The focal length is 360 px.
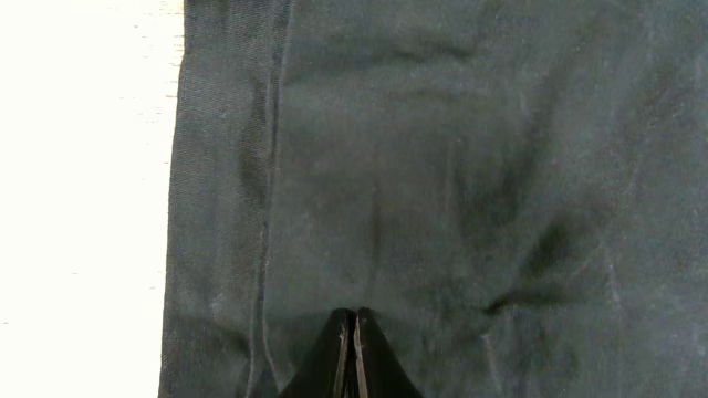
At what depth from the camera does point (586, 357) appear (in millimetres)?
119

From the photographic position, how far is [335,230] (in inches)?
4.12

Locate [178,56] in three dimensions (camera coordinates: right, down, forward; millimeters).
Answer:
(-48, -39, 96)

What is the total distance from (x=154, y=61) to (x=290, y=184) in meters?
0.05

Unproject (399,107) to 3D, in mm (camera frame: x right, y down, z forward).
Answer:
(13, -28, 107)

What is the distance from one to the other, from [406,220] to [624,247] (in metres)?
0.08

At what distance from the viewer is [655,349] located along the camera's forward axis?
0.12 m

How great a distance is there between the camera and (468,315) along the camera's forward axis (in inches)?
4.44

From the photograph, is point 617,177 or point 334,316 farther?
point 617,177

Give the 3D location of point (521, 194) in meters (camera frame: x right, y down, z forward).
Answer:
(0.054, -0.002, 0.117)

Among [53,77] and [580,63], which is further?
[580,63]

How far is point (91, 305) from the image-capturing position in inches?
3.56

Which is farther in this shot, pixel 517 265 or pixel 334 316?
pixel 517 265

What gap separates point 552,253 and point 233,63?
0.12 m

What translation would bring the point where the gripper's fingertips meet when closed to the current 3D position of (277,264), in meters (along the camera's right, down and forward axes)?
(-0.021, -0.015, 0.006)

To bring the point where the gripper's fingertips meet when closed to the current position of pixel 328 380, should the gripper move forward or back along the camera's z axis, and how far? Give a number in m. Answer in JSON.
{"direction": "back", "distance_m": 0.035}

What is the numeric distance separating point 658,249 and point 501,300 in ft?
0.21

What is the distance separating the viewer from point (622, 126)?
123 mm

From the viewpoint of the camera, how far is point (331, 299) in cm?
10.4

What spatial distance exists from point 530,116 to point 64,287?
0.464 feet

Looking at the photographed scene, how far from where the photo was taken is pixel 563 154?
0.388 ft

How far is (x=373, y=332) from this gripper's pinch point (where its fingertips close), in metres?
0.02

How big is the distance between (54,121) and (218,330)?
68mm

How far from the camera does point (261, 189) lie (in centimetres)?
10.1

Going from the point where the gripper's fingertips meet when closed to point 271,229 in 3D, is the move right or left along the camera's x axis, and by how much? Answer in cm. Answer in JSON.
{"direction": "left", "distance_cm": 2.3}
